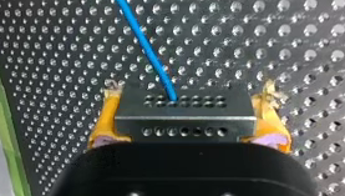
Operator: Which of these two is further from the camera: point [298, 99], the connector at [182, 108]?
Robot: point [298, 99]
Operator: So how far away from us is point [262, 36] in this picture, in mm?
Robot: 309 mm
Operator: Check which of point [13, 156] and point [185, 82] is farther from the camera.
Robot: point [13, 156]
